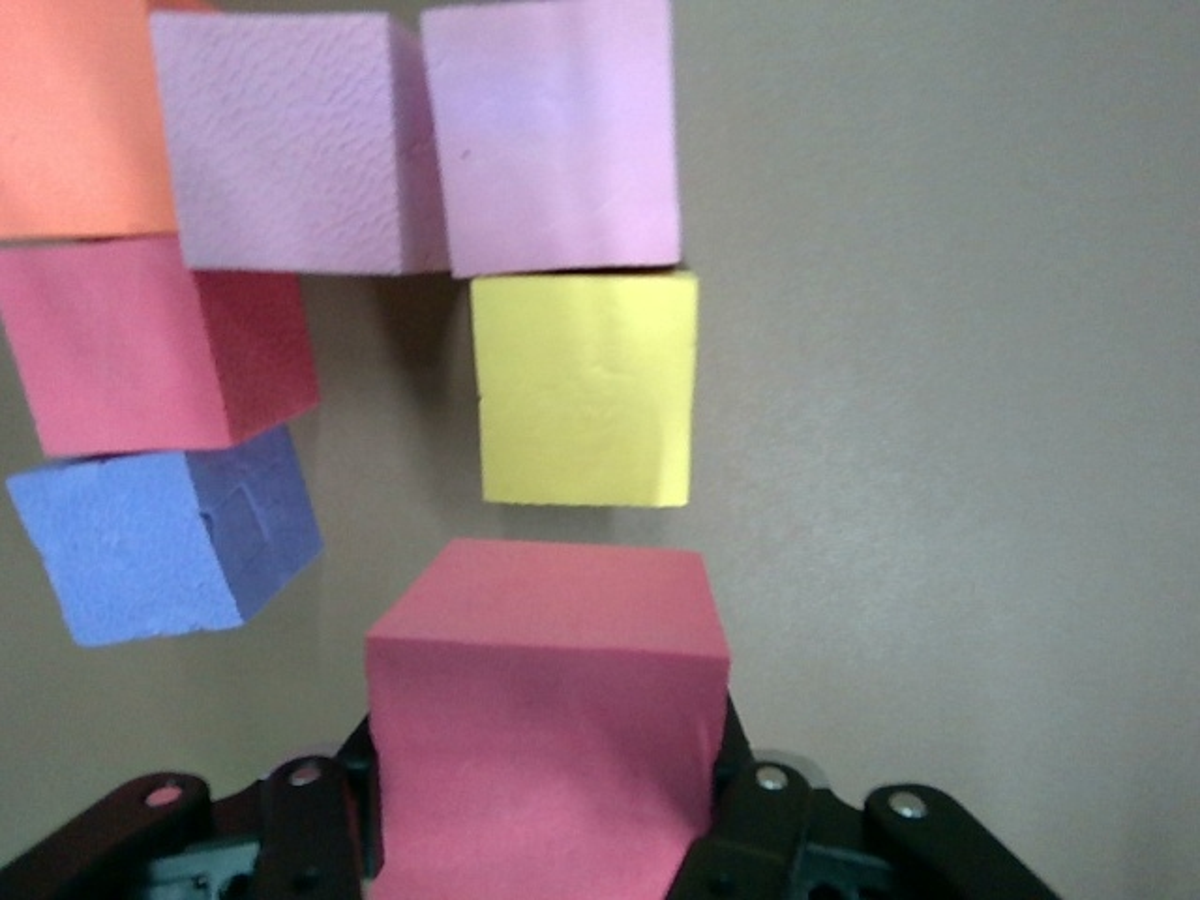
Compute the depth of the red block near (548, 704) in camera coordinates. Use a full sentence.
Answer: The red block near (548, 704) has a depth from the camera of 0.117 metres.
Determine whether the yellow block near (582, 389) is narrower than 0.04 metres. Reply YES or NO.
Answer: NO
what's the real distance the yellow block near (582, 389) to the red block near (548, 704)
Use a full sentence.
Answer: Measured point to point, the yellow block near (582, 389) and the red block near (548, 704) are 0.096 metres apart.
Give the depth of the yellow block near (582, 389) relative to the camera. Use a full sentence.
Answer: The yellow block near (582, 389) has a depth from the camera of 0.193 metres.
